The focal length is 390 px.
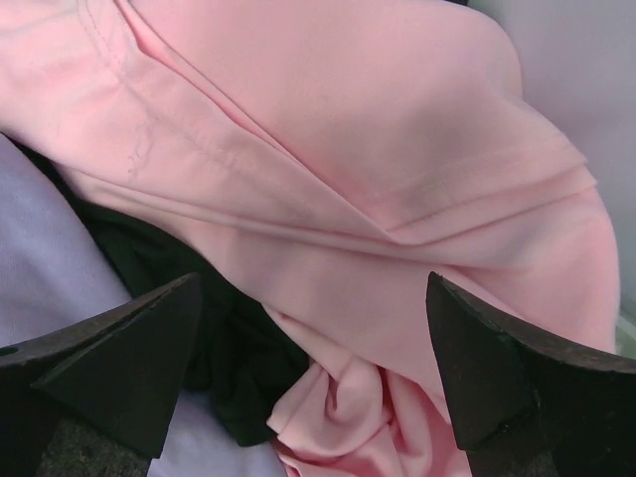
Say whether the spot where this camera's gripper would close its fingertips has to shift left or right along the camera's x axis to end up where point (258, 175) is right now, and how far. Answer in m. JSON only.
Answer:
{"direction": "left", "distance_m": 0.022}

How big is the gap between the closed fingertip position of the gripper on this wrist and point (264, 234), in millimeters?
31

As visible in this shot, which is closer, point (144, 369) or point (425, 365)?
point (144, 369)

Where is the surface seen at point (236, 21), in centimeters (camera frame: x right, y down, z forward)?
(-3.8, -9.0, 16.3)

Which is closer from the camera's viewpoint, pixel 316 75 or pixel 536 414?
pixel 536 414

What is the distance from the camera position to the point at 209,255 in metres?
0.17

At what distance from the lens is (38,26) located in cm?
17.2

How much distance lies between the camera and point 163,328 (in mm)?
115

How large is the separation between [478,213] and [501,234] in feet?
0.05

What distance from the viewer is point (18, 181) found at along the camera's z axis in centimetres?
15.3

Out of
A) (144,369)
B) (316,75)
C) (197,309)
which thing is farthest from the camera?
(316,75)

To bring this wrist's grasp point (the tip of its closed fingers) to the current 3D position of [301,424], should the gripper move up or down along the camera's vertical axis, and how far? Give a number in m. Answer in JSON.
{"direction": "down", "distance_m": 0.061}

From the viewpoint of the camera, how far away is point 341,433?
0.551 ft

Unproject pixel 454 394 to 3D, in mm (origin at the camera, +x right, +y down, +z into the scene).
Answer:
(38, 47, 115)

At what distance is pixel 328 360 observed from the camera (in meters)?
0.18

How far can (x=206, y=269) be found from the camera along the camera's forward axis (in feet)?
0.55

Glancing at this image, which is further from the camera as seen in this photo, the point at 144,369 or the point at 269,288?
the point at 269,288

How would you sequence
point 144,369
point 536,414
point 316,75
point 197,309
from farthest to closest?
1. point 316,75
2. point 197,309
3. point 144,369
4. point 536,414

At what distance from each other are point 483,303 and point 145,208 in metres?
0.14

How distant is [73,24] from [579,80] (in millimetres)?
222

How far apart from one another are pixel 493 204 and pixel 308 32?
11.0cm

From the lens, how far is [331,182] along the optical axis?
0.17 meters

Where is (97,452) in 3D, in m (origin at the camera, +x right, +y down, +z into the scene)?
(-0.049, 0.047, 0.084)

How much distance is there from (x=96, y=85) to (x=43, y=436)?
143mm

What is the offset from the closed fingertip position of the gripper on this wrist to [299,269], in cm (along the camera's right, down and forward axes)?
(-0.6, -0.4, 1.8)

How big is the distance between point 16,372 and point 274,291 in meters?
0.11

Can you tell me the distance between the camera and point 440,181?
6.83 inches
